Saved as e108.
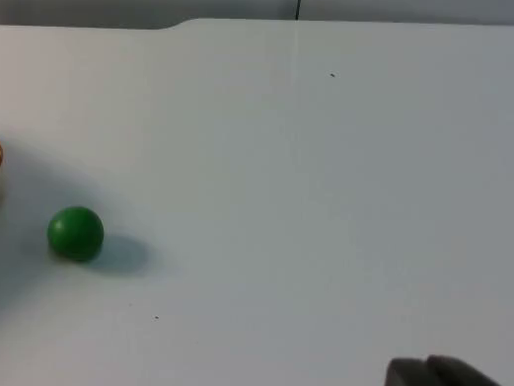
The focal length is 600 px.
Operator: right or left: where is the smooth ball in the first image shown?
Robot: Left.
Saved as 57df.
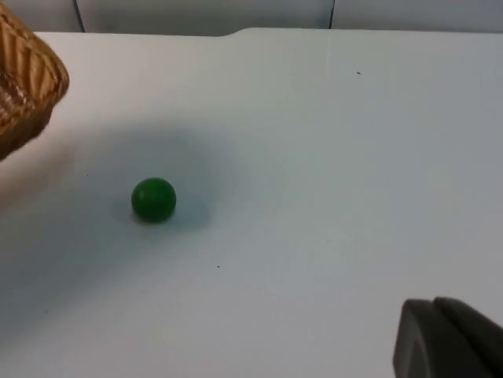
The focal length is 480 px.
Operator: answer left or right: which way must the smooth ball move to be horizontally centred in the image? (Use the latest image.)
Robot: Right.
